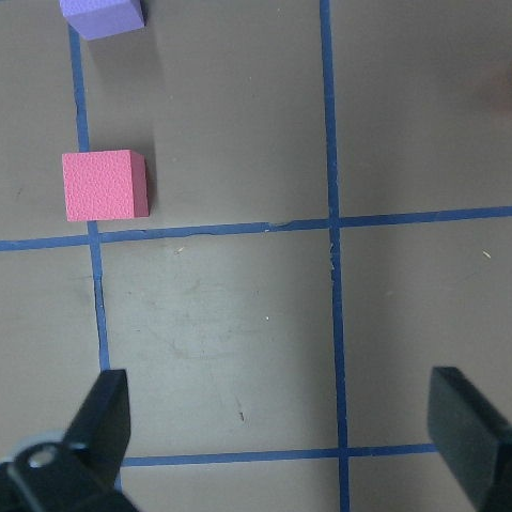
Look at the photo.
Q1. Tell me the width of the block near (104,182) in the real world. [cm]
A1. 7.3 centimetres

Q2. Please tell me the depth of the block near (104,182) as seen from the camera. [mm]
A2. 430 millimetres

